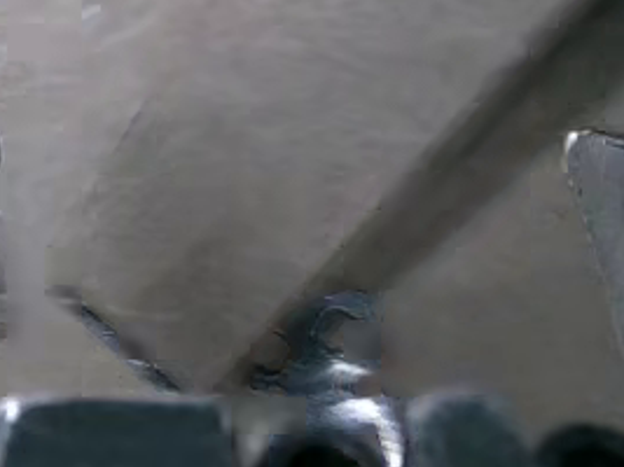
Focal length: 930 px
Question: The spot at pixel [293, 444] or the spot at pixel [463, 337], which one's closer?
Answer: The spot at pixel [293, 444].

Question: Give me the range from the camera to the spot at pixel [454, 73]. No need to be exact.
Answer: 12 centimeters.

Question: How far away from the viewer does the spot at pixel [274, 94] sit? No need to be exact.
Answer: 12 centimeters.

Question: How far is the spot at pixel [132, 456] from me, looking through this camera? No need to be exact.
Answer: 5 centimeters.

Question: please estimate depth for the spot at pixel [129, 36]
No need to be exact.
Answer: 13 centimeters.

